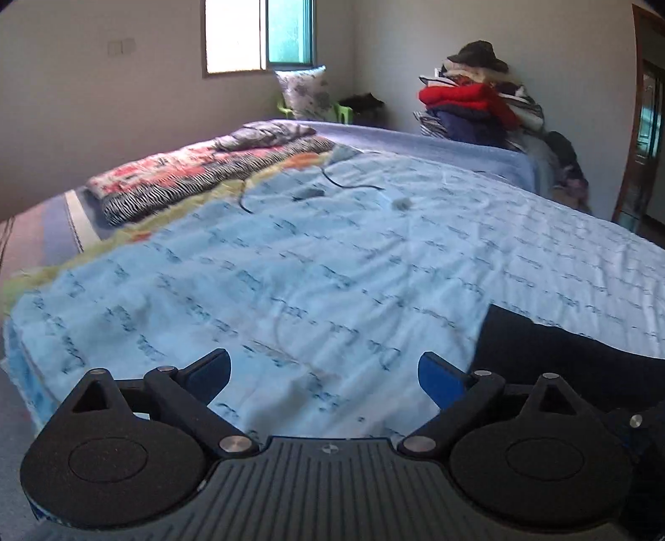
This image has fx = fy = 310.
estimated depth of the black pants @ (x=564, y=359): 24.0 centimetres
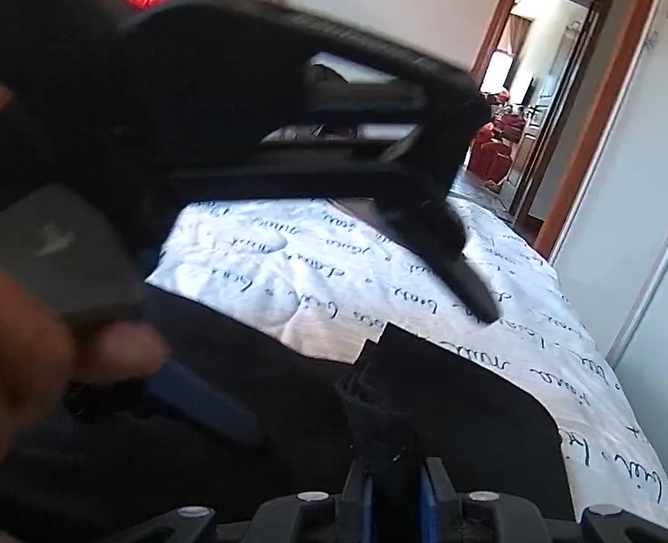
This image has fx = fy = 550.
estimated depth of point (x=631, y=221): 105.7 centimetres
